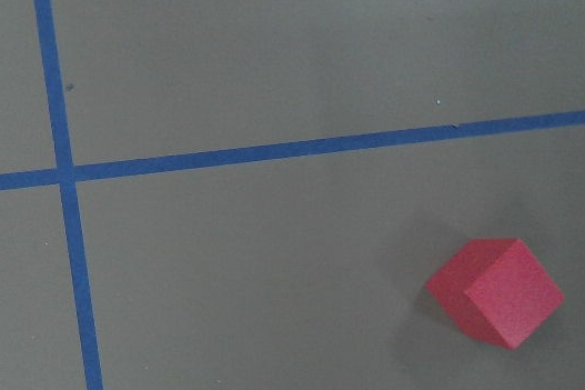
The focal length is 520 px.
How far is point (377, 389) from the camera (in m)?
0.358
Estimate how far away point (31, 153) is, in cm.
32.5
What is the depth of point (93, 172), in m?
0.330
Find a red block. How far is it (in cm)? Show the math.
Position in the image: (494, 287)
Endpoints: (460, 251), (533, 330)
Size in the image = sqrt((533 - 460)^2 + (330 - 251)^2) = 108 px
Physical size: about 6.8 cm
Distance from the camera = focal length * physical size / size in the image = 520 * 6.8 / 108 = 32.7 cm
